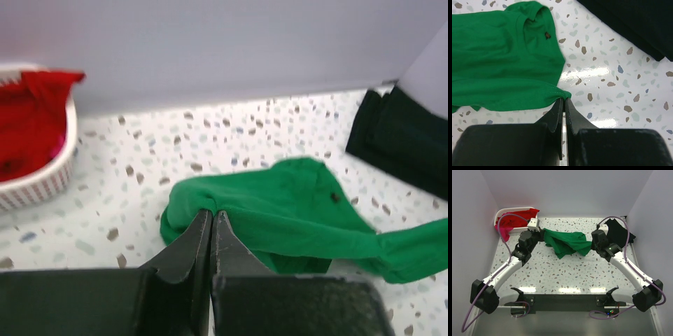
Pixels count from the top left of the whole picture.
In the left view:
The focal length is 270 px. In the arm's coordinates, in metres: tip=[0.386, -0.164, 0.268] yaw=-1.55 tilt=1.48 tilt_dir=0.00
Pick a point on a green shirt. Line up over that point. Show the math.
Green shirt: pixel (281, 203)
Where the gripper would land: (191, 305)
Offset right in the image ≈ 0.132 m
Offset up in the image ≈ 0.150 m
Image right, in the arm's axes = (cos(yaw), sin(yaw)) = (cos(-1.55), sin(-1.55)) = (0.021, -1.000)
Image up, in the arm's axes = (-sin(yaw), cos(yaw)) = (1.000, 0.021)
Move = offset right · image right + offset up · image up = 0.132 · (0.021, -1.000) + 0.150 · (1.000, 0.021) = (0.153, -0.129) m
Target = tip + move = (0.386, -0.164) + (0.153, -0.129) = (0.539, -0.293) m
Length of the move = √(0.153² + (-0.129)²) = 0.200 m
Lined up already (within 0.02 m)? 0.200 ≥ 0.02, so no
